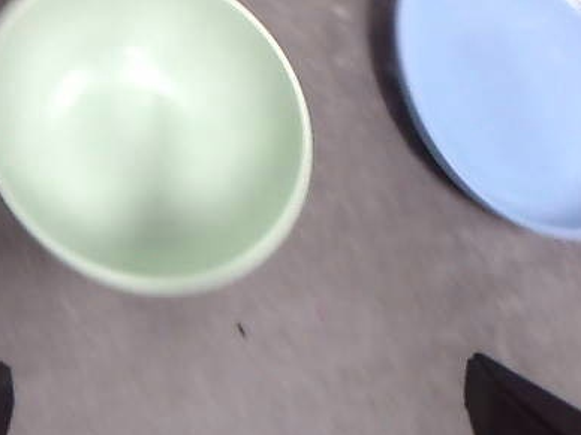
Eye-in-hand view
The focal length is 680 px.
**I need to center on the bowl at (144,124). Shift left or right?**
Left, as far as I can tell.

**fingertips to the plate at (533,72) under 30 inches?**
yes

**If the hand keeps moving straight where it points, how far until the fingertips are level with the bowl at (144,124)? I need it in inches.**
Still 8 inches.

